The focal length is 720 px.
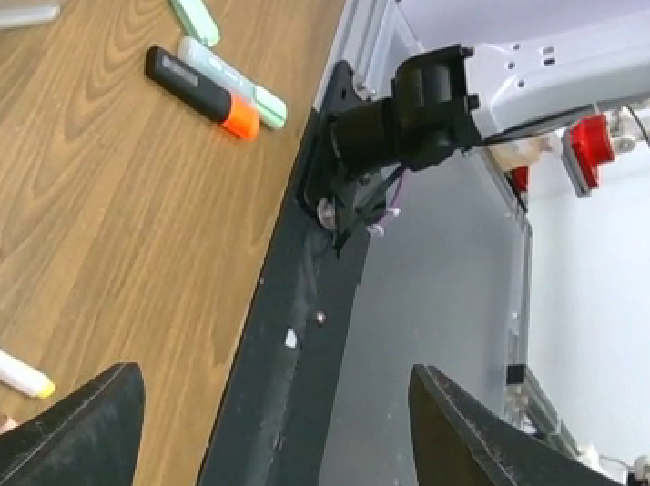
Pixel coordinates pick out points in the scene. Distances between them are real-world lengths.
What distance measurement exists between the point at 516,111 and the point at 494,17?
1.242 feet

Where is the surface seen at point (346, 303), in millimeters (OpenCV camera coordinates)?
(20, 56, 658)

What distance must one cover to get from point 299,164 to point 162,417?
0.282 m

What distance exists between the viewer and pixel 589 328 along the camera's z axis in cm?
269.1

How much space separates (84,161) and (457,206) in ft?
2.030

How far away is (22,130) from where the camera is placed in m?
0.398

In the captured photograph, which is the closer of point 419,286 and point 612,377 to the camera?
point 419,286

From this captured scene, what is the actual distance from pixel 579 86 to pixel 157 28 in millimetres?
324

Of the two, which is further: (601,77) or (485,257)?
(485,257)

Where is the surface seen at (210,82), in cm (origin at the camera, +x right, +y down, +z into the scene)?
(-8.5, -11.7, 53.1)

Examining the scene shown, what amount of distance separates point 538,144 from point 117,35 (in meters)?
0.810

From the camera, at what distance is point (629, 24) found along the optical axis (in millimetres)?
559

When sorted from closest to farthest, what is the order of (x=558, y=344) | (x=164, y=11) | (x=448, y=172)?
(x=164, y=11)
(x=448, y=172)
(x=558, y=344)

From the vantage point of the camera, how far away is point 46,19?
42.2cm

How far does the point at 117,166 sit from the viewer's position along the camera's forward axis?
17.85 inches

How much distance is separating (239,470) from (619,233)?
2719mm

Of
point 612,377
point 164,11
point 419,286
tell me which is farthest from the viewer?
point 612,377

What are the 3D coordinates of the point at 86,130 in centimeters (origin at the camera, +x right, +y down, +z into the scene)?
(-14.6, -6.9, 43.7)

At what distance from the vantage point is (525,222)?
120.2 centimetres

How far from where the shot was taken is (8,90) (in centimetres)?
39.5

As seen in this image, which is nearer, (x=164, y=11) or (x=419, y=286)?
(x=164, y=11)

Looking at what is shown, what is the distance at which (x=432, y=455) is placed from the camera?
12.3 cm

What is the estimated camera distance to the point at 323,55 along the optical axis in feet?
2.379
